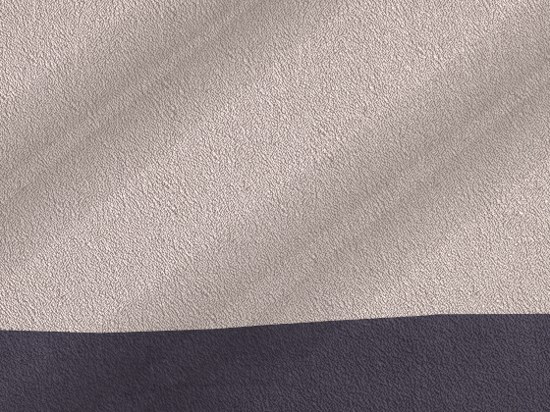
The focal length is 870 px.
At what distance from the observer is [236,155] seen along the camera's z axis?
902 mm

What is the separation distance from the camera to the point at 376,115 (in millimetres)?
906

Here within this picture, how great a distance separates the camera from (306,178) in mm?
904

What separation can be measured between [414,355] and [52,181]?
1.36ft

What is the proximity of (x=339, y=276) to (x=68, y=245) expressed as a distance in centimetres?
28

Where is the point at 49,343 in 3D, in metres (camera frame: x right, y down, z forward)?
(-0.23, 0.14, 0.89)

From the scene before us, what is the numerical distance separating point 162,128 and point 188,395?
275mm

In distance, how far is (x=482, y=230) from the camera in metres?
0.91

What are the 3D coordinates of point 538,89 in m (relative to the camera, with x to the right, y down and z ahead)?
(0.27, -0.12, 0.91)

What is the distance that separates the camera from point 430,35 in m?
0.91

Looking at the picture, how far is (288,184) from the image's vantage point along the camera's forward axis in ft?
2.96

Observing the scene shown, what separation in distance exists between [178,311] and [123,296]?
0.19ft

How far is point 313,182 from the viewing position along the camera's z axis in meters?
0.90

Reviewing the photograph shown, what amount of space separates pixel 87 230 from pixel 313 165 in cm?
24

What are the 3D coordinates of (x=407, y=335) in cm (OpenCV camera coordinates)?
(14, 13, 90)

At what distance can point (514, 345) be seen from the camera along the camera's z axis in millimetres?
895

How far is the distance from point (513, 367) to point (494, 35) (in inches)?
13.5

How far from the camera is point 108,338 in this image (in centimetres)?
89
